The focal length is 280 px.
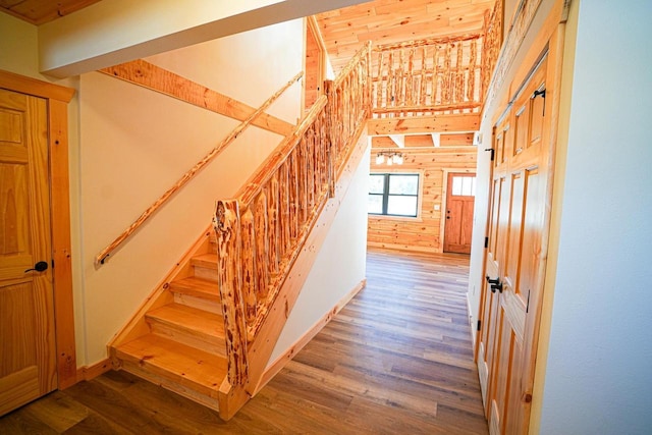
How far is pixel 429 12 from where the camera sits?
4.86 meters

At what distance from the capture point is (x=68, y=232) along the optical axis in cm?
195

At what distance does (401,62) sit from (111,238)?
4167 mm

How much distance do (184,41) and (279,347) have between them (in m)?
2.17

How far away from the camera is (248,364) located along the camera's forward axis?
1887mm

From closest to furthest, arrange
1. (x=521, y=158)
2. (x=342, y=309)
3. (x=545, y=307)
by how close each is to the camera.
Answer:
(x=545, y=307) < (x=521, y=158) < (x=342, y=309)

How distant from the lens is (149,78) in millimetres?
2336

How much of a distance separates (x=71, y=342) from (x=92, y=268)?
21.0 inches

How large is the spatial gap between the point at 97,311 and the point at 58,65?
1.68m

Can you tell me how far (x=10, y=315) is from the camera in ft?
5.75

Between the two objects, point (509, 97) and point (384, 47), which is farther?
point (384, 47)

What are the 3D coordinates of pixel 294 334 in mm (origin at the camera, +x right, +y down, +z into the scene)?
(-282, 1062, 2533)

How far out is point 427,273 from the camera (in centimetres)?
543

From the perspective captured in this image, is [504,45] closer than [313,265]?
Yes

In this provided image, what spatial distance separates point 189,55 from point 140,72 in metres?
0.62

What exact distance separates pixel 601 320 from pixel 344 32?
6.17 meters

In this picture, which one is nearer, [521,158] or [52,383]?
[521,158]

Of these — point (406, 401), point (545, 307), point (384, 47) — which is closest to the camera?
point (545, 307)

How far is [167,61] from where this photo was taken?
98.3 inches

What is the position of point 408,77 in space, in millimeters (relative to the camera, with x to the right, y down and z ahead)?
(1205, -2050, 4105)

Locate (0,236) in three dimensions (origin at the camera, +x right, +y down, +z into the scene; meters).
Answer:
(-1.97, 0.12, 1.69)

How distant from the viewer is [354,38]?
559 centimetres

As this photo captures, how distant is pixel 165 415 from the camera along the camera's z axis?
5.94 feet
